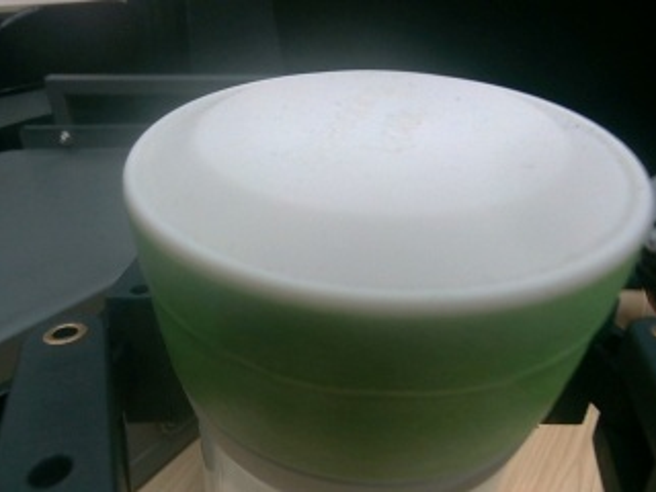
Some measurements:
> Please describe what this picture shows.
The picture shows a close view of a round object with a white top and green sides, positioned between dark gripper parts above a light wood-look surface.
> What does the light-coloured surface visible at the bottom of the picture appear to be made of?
Wood or a wood-effect material
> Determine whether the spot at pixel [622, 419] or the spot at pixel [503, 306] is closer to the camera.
the spot at pixel [503, 306]
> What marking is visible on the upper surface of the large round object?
Faint brownish specks or smudges
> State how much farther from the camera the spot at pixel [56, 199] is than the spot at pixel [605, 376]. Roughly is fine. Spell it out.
twenty centimetres
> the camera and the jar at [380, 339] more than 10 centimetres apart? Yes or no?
no
